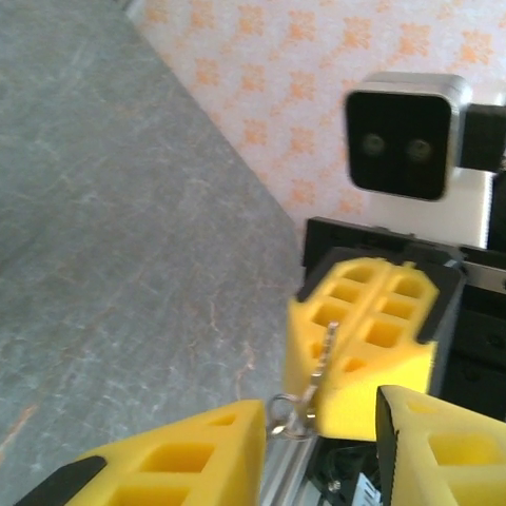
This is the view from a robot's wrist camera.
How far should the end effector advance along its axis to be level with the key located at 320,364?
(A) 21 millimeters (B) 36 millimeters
(A)
